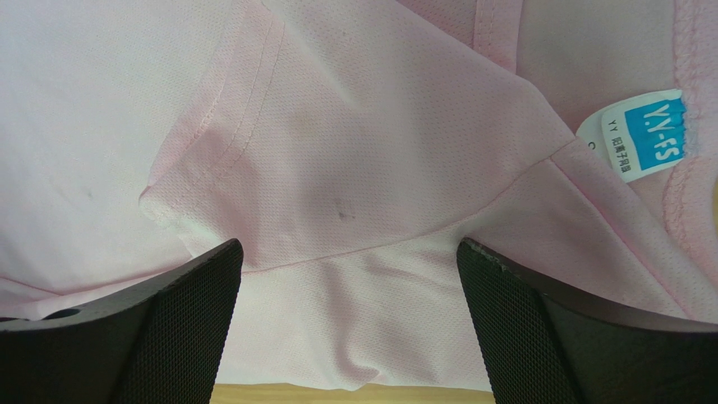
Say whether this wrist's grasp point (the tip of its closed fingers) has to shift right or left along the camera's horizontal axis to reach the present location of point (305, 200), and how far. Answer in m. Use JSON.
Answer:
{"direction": "left", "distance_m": 0.021}

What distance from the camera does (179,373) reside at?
0.10 meters

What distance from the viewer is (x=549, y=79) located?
0.12 meters

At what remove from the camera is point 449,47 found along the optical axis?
0.12 meters

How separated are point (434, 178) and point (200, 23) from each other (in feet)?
0.41

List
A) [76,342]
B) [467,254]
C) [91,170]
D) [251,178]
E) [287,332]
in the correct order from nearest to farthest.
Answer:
[76,342] → [467,254] → [251,178] → [287,332] → [91,170]

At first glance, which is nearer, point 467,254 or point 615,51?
point 615,51

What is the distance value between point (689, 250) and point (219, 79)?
0.620ft

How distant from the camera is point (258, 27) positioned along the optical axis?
0.15 meters

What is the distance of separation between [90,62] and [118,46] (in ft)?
0.09

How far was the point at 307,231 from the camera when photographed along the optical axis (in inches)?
6.37

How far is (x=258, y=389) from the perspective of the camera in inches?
9.67

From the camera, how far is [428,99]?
12.2 centimetres

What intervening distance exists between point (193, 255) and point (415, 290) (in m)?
0.12

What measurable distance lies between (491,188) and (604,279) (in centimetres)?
5.1

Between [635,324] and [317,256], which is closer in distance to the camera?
[635,324]

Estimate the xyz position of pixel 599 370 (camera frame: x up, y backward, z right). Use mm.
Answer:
(-31, -65, 44)

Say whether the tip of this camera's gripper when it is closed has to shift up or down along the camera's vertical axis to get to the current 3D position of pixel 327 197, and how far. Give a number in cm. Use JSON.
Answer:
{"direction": "up", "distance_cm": 1.9}

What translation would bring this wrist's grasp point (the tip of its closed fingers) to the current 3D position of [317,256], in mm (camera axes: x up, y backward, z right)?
(-8, -17, -16)

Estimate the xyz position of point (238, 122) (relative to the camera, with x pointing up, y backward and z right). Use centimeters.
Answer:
(3.5, -16.0, -5.2)

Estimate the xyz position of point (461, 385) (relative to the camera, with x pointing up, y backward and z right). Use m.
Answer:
(-0.087, -0.170, 0.051)

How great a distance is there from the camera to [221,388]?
0.26 meters

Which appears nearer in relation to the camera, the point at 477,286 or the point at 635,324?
the point at 635,324

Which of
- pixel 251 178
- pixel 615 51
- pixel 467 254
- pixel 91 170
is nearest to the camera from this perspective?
pixel 615 51

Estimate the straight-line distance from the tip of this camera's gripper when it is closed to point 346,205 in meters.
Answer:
0.02

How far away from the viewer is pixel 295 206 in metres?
0.16
